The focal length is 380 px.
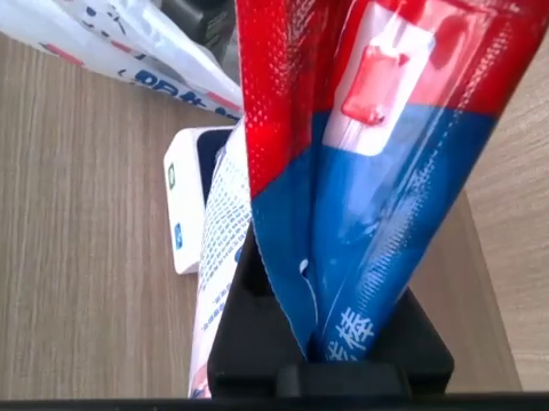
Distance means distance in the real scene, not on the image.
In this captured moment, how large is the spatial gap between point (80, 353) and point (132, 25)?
207mm

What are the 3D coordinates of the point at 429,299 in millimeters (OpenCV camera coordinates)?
(143, 87, 343)

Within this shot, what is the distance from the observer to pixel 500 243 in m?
0.345

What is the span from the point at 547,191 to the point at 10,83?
1.401 ft

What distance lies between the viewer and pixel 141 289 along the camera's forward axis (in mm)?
255

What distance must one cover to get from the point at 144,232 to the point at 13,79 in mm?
146

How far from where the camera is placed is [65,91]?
27.7cm

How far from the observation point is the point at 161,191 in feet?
0.925

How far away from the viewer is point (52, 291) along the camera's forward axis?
0.234 meters

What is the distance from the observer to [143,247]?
26.4 cm

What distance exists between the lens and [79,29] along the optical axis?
0.812 feet

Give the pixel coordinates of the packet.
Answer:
(384, 170)

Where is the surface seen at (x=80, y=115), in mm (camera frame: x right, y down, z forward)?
(-145, -67, 276)

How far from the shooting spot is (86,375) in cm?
22.7

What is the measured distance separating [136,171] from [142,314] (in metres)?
0.104

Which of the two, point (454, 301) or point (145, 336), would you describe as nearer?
point (145, 336)

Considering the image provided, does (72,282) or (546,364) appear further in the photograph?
(546,364)

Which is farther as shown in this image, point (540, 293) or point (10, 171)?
point (540, 293)
